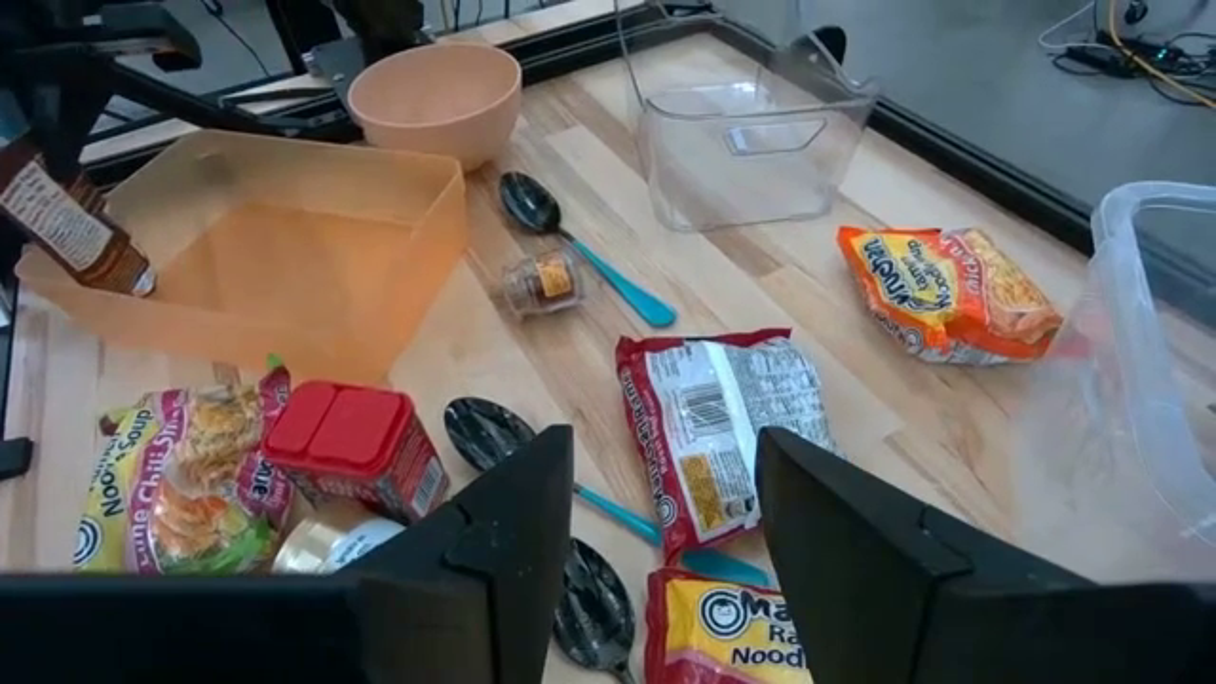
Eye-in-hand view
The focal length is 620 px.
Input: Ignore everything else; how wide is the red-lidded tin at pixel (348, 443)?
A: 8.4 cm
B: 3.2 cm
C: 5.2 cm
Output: C: 5.2 cm
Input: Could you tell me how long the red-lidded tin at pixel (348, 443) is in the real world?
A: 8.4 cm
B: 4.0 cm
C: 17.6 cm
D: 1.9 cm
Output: A: 8.4 cm
